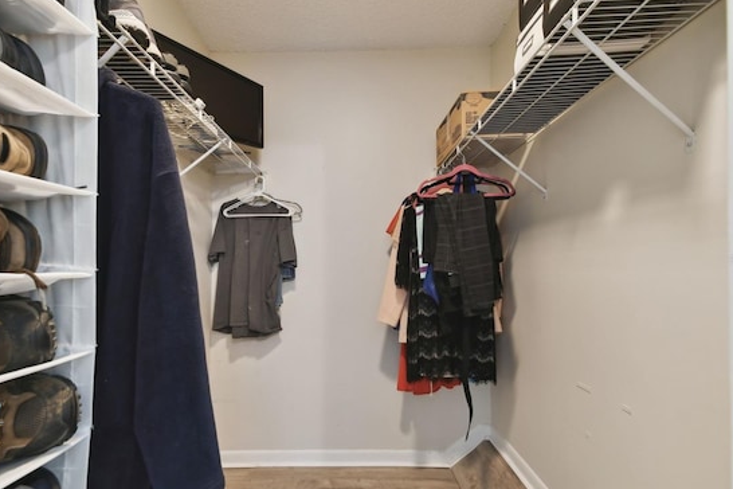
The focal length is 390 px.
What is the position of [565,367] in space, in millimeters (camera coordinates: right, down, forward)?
(774, 483, 1549)

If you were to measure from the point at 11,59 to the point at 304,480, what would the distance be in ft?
7.24

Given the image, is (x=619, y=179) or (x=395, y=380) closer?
(x=619, y=179)

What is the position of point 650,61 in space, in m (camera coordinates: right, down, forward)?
(0.80, -0.51, 1.16)

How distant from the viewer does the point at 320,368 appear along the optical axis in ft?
7.59

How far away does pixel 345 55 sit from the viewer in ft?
7.95

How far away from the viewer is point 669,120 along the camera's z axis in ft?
3.52

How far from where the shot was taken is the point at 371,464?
224cm

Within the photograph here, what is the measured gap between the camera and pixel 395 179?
7.82ft

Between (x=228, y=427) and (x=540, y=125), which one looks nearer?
(x=540, y=125)

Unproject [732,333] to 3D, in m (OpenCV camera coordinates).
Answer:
(0.37, 0.09, 0.41)

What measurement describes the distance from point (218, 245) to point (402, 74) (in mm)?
1508

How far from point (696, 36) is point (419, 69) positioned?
1591 millimetres

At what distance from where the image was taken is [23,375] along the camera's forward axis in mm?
459

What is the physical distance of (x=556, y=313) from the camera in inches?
64.0

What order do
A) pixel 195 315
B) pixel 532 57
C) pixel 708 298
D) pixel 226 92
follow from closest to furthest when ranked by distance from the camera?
pixel 195 315
pixel 708 298
pixel 532 57
pixel 226 92

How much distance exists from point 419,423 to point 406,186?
4.67ft

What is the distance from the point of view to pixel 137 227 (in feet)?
2.20

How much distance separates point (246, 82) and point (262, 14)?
1.14 ft

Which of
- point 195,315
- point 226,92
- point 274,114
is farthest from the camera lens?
point 274,114

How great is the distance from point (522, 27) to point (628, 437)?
1.29 m

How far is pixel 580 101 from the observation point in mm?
1482

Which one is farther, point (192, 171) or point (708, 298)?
point (192, 171)
